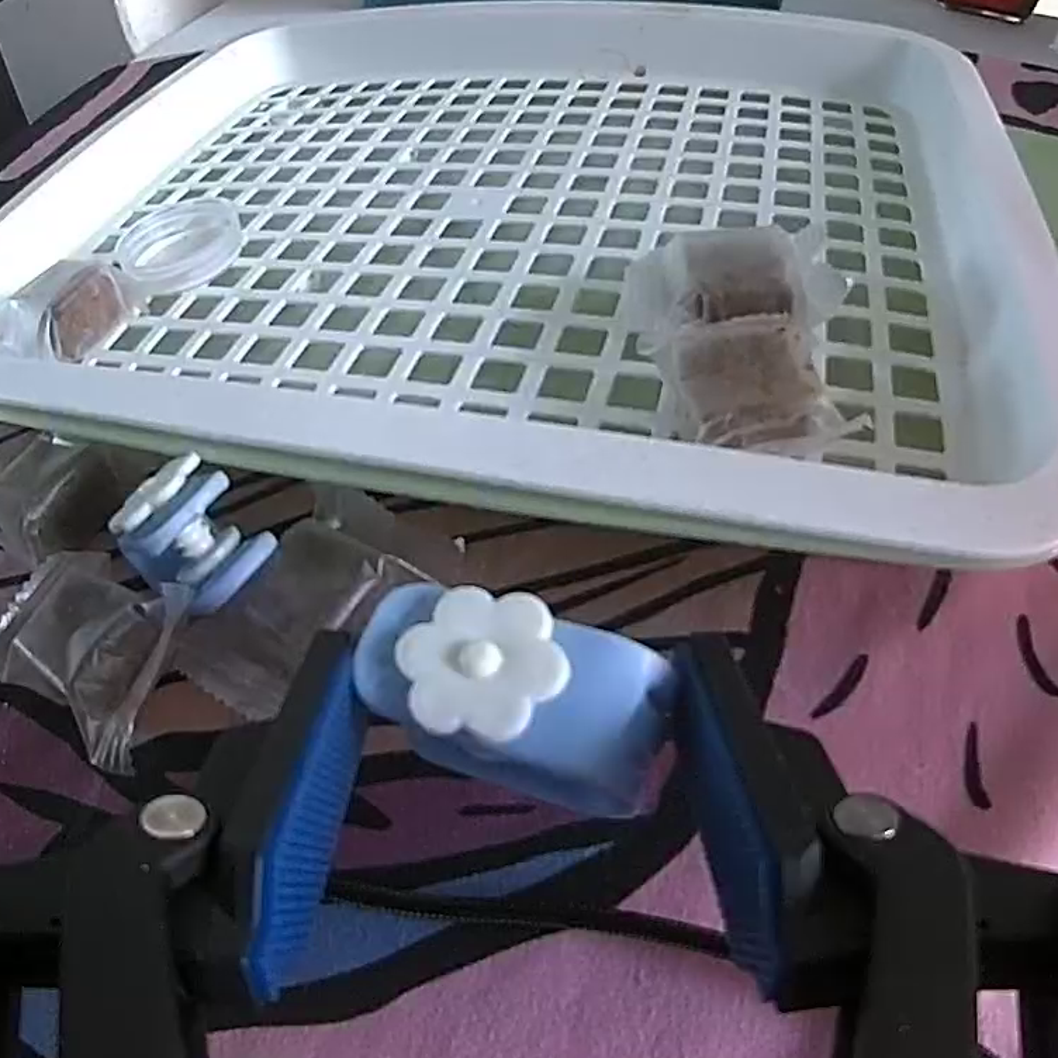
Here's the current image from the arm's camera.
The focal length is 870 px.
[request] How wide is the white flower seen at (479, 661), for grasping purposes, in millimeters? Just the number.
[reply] 22
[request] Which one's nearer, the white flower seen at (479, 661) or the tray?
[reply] white flower
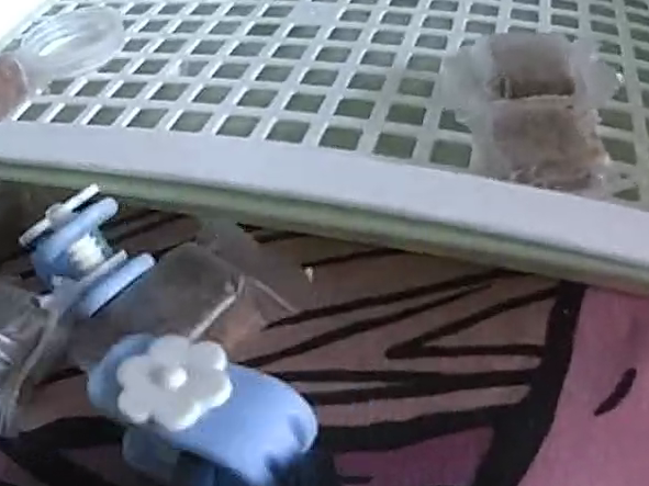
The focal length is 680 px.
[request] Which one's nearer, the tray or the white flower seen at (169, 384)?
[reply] white flower
